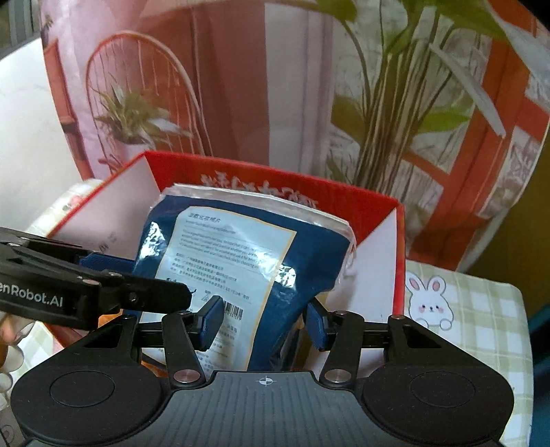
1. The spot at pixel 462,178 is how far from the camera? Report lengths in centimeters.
Around 26.4 cm.
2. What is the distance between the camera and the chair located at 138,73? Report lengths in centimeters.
35.2 cm from the camera.
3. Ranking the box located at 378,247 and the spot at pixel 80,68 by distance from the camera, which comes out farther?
I think the spot at pixel 80,68.
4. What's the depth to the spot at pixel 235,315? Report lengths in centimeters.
13.4 cm or so.
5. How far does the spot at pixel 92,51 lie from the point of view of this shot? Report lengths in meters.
About 0.356 m.
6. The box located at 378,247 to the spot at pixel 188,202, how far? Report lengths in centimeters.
Estimated: 16.1 cm.
